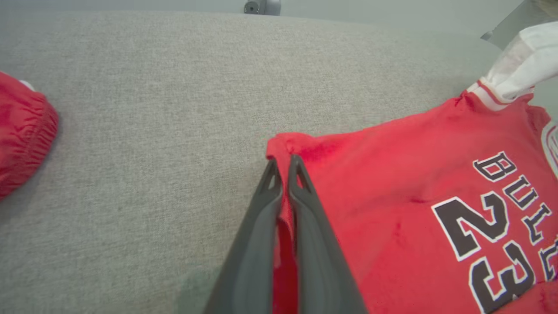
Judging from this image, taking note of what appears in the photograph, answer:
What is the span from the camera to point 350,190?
0.510 feet

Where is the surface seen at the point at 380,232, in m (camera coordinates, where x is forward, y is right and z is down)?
(0.152, 0.074, 0.060)

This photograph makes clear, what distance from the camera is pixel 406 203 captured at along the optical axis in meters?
0.167

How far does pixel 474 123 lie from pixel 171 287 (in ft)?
1.055

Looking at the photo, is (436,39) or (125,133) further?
(436,39)

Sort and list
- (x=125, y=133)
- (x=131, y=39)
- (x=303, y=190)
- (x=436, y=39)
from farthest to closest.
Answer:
1. (x=436, y=39)
2. (x=131, y=39)
3. (x=125, y=133)
4. (x=303, y=190)

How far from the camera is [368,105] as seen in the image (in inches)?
8.33

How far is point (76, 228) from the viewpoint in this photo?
11.5 cm

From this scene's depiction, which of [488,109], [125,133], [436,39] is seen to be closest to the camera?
[125,133]

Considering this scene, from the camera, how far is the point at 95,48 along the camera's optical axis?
0.591 ft

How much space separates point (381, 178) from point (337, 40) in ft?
0.639

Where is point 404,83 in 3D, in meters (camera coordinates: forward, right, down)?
(0.246, 0.149, -0.077)

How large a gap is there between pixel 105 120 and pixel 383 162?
0.215 m

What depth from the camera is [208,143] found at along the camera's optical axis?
156mm

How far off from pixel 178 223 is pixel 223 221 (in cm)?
2.7

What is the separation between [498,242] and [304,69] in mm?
235

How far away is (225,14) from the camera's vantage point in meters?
0.259

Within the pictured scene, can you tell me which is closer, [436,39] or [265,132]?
[265,132]

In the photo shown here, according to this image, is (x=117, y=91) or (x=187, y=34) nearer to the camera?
(x=117, y=91)

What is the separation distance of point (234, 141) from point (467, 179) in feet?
0.711

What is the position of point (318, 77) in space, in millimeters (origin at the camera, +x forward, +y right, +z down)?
(218, 42, -75)

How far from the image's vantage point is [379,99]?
0.726 feet

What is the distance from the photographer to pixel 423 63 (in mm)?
286
